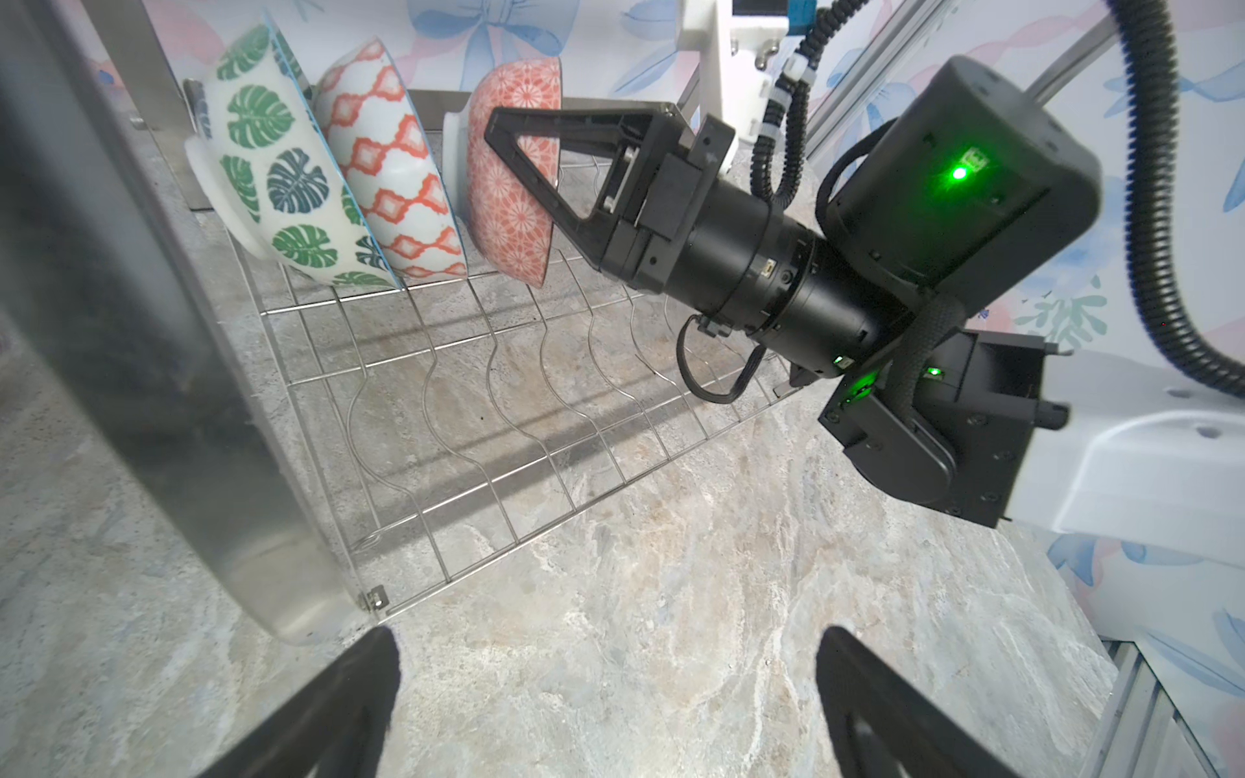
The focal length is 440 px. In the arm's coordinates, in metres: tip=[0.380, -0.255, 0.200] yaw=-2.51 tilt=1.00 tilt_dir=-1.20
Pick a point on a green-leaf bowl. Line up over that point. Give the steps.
Green-leaf bowl: at (270, 170)
Where the gripper would land: (484, 647)
Gap right in the picture: about -0.123 m
Gap up in the picture: about 0.163 m
Picture right, in the arm's axes = (cos(yaw), sin(yaw)) = (cos(-2.51), sin(-2.51)) = (-0.807, -0.590)
Picture up, in the arm's axes = (-sin(yaw), cos(yaw)) = (0.590, -0.807)
Move = gap right * picture right + gap up * picture up = -0.123 * (-0.807, -0.590) + 0.163 * (0.590, -0.807) = (0.195, -0.059) m
New position = tip + move = (0.380, -0.255) + (0.195, -0.059) = (0.575, -0.314) m
Distance to move = sqrt(0.195^2 + (-0.059)^2) = 0.204 m
Lined up to begin with (within 0.02 m)? 0.204 >= 0.02, so no
